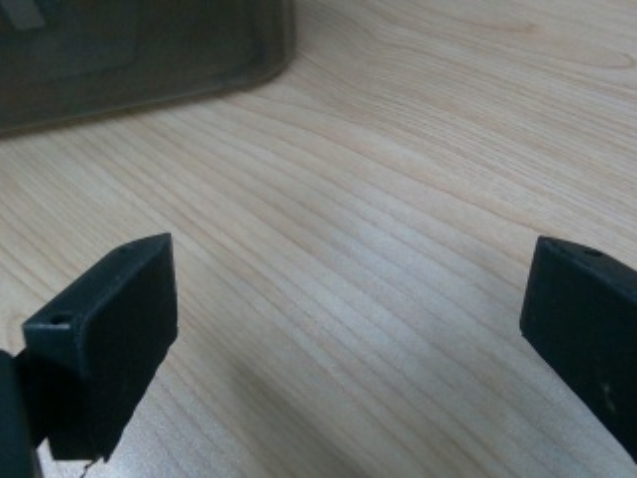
Query: What's the camera depth reading for the spot at (54, 391)?
Result: Maybe 0.061 metres.
Query: which one closer to camera, the spot at (80, 291) or the spot at (389, 132)?
Result: The closer one is the spot at (80, 291).
Query: Which sits further from the lens, the spot at (271, 401) or the spot at (432, 54)?
Result: That's the spot at (432, 54).
Query: distance from camera to the spot at (24, 152)?
Result: The depth is 0.170 metres.
Query: What's the camera depth reading for the spot at (253, 144)?
Result: Its depth is about 0.164 metres.
Query: The spot at (389, 132) to the spot at (271, 401), how far?
Result: About 0.104 metres apart.
Query: Based on this photo, what's the distance between the spot at (432, 54) and the spot at (24, 152)?
Result: Around 0.174 metres.
